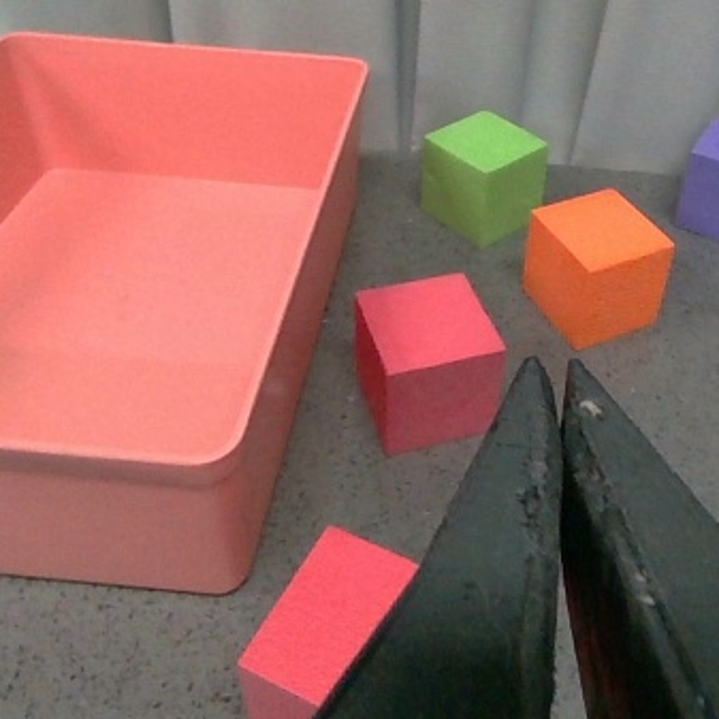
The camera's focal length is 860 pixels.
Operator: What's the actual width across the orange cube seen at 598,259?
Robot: Something like 96 mm.
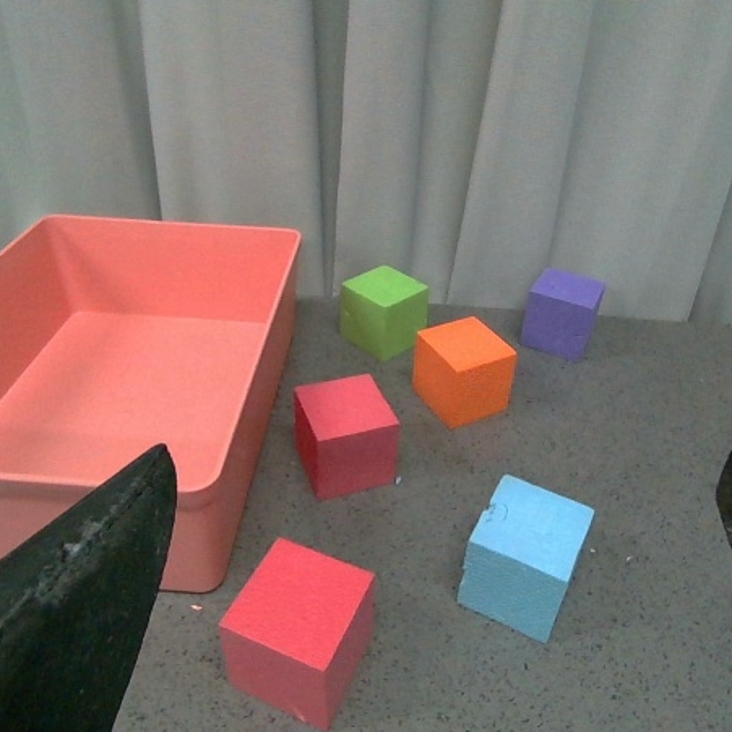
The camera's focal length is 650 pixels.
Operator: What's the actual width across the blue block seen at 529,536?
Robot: Something like 56 mm.
